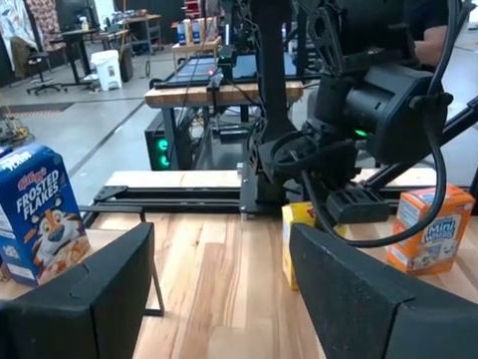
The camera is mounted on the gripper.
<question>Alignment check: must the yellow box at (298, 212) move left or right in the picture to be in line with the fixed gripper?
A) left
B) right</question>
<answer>A</answer>
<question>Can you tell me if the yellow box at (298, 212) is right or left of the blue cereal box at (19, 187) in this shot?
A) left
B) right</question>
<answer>B</answer>
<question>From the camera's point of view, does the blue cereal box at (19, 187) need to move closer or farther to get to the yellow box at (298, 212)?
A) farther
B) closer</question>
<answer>A</answer>
